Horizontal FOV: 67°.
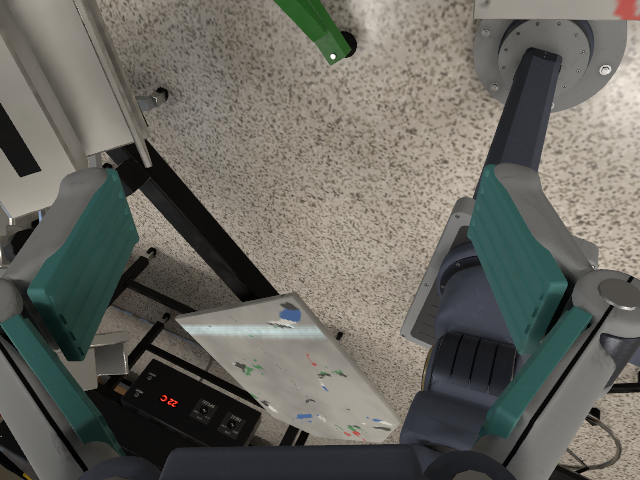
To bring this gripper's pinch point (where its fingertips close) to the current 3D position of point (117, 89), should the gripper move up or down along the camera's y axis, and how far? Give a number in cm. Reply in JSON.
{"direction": "up", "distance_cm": 7.5}

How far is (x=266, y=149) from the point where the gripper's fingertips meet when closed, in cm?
185.9

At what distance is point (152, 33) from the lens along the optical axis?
5.913 feet

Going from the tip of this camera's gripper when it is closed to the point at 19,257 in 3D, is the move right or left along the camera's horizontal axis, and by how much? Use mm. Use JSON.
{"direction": "left", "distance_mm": 58}

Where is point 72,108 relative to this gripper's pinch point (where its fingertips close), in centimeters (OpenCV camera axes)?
(-15.4, -7.3, 17.5)

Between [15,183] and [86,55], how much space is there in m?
0.089

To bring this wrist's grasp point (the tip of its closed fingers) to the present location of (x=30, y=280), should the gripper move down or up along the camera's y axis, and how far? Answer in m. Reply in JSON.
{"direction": "down", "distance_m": 0.019}

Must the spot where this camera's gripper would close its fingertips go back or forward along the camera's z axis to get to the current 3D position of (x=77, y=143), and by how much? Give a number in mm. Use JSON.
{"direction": "forward", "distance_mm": 177}

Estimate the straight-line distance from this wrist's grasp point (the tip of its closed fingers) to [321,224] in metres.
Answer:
1.971

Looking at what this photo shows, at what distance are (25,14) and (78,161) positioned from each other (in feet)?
0.277

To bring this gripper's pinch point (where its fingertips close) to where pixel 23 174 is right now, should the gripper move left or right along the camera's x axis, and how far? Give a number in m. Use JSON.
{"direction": "left", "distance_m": 0.163}

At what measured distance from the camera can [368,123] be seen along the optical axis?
1668 millimetres

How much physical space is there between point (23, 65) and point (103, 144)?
8.9 cm

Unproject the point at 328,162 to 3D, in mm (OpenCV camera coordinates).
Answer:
(33, -298, 1858)

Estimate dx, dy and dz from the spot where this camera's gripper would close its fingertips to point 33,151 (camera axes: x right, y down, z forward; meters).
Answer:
(-0.154, -0.038, 0.133)

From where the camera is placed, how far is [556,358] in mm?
82

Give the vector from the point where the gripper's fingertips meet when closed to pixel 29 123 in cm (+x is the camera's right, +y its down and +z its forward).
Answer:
(-15.1, -5.2, 12.4)

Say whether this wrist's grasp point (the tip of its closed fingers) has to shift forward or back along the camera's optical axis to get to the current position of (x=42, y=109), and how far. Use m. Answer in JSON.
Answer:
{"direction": "forward", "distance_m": 0.123}

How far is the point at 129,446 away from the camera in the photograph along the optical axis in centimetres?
201.9

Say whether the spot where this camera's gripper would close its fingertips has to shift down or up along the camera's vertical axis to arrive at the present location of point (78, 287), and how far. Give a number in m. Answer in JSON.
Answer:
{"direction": "down", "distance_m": 0.021}
